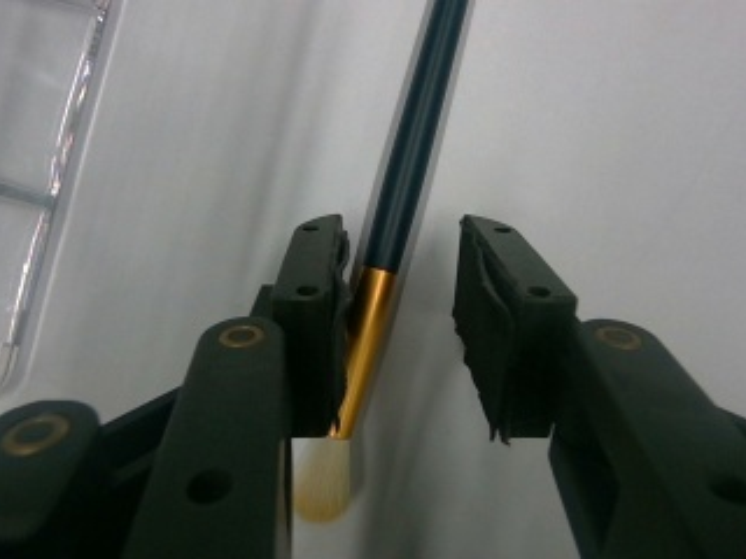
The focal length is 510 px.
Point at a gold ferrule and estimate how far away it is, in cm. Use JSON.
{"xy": [376, 282], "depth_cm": 10.3}
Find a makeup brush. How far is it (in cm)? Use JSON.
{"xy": [322, 494], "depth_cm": 10.3}
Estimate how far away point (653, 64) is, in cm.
11.2
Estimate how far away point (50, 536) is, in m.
0.047
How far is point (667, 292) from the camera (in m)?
0.113
